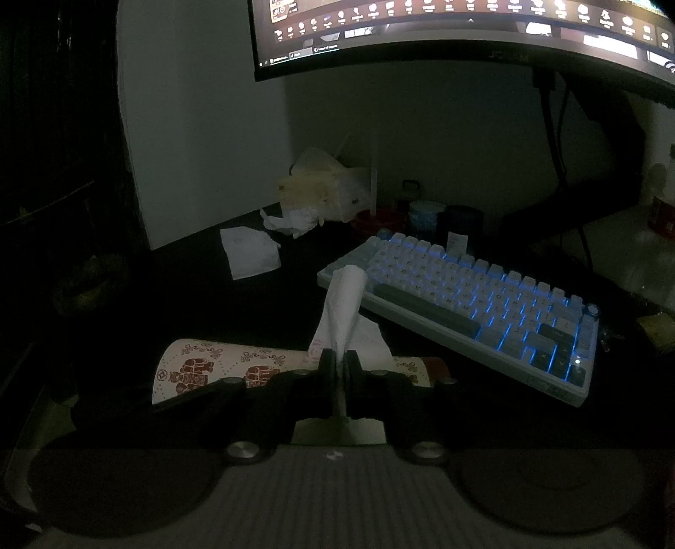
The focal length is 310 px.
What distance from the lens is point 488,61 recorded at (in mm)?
189

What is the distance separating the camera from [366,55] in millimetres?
250

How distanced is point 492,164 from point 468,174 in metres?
0.049

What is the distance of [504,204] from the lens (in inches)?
18.03

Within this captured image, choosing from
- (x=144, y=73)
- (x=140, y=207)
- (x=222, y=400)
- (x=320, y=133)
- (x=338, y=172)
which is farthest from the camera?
(x=140, y=207)

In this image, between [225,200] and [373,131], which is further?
[225,200]

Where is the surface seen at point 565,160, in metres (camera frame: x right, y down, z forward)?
(0.345, -0.188, 0.356)

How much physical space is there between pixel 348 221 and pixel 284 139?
38.5cm

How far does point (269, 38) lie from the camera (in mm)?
305

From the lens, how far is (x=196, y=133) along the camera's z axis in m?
1.004

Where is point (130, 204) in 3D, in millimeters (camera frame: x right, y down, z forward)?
(-854, -335, 1080)

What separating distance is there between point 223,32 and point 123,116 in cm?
53.1

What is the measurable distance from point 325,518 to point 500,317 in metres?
0.293

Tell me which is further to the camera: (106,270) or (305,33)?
(106,270)

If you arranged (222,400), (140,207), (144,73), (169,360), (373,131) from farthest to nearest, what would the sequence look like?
(140,207) → (144,73) → (373,131) → (169,360) → (222,400)

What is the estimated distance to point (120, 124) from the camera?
910 millimetres

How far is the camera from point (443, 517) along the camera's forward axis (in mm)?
37

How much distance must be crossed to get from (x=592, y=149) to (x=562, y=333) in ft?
0.979

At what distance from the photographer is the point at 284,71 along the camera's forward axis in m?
0.320

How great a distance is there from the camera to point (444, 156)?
1.624ft

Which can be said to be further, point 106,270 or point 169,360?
point 106,270

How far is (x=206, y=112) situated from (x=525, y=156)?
3.239 feet

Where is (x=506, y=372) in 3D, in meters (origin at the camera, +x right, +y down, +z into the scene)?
(0.152, 0.078, 0.246)
